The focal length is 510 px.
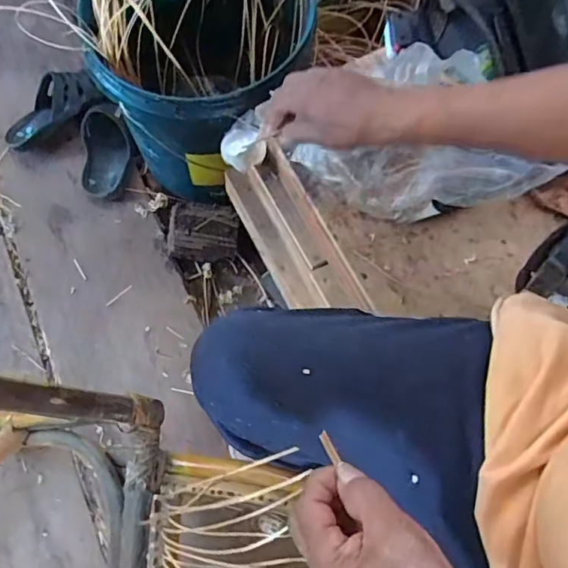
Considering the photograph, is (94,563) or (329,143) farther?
(94,563)

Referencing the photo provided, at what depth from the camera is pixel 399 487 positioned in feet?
1.39

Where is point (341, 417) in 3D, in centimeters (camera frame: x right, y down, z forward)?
(4.5, 11.1, 42.7)

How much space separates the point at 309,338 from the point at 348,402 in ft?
0.20

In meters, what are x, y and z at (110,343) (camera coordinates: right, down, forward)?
(-0.288, 0.099, 0.803)

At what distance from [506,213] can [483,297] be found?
10.1 centimetres

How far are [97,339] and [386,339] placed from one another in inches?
21.20

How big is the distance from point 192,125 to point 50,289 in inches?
15.56

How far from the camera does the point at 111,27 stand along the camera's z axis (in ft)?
2.08

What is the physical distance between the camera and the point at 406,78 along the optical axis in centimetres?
52.0

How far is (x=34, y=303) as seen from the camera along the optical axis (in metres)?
0.82

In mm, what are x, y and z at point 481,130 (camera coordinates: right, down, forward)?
(147, -116, 415)

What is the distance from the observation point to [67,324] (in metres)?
0.81

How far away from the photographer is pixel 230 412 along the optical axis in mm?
448

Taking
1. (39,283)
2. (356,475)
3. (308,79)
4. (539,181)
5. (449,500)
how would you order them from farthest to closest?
(39,283) → (539,181) → (308,79) → (449,500) → (356,475)

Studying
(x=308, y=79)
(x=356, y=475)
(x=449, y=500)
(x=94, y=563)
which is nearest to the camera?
(x=356, y=475)

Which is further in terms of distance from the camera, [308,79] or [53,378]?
[53,378]

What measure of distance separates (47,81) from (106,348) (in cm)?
50.0

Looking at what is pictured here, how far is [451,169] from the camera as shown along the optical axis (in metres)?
0.53

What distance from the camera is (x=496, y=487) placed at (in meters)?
0.38

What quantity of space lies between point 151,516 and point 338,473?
31.9cm

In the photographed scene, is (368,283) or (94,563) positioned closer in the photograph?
(368,283)

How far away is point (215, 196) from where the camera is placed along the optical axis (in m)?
0.88
